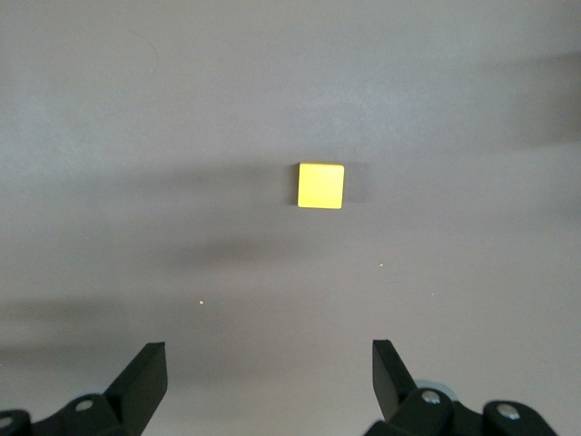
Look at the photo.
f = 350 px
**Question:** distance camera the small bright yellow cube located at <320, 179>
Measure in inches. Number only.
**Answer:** 15.7

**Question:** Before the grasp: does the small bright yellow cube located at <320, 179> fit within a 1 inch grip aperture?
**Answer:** No.

